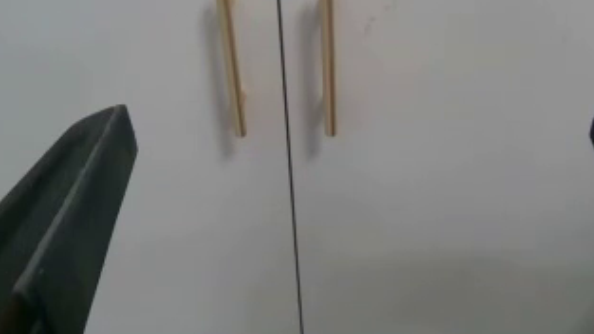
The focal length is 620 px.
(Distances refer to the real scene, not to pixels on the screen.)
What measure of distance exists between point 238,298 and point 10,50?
1.177 feet

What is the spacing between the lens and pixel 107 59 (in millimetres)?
517

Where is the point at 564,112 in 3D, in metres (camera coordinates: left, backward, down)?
(-0.244, -0.554, -0.050)

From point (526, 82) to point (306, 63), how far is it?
0.637 ft

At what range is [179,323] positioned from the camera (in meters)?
0.741

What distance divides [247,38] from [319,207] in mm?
200

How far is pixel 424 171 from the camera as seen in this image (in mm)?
598

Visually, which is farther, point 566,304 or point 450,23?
point 566,304

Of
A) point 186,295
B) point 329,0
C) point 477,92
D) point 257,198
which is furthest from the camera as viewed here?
point 186,295

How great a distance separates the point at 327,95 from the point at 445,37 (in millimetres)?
109

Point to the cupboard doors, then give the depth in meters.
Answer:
[477, 86], 0.536 meters

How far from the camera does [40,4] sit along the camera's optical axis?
0.486 metres

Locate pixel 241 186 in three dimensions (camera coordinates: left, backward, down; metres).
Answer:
(0.053, -0.608, 0.019)

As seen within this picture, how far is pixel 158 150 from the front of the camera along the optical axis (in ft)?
1.899

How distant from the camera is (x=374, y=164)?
0.592m

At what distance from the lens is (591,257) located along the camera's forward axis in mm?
677

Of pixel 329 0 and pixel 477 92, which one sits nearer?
pixel 329 0

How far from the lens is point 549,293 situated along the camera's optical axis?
0.716 metres
